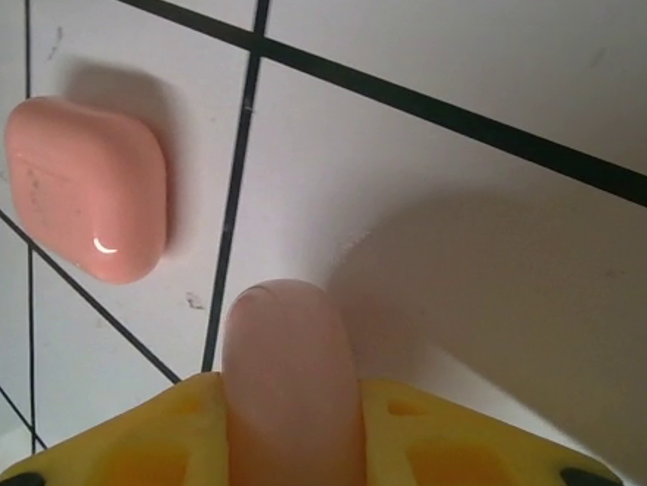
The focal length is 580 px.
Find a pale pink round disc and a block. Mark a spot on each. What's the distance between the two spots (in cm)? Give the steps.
Pale pink round disc: pixel (285, 397), depth ≈ 7.9 cm
Block: pixel (87, 191), depth ≈ 13.8 cm
Offset in the image plane ≈ 5.5 cm
Depth offset = 13.8 - 7.9 = 5.9 cm
Straight-line distance = √(offset in the image plane² + depth offset²) = √(5.5² + 5.9²) = 8.1 cm
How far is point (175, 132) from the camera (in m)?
0.143
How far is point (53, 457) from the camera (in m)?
0.068
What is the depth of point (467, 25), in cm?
8.8
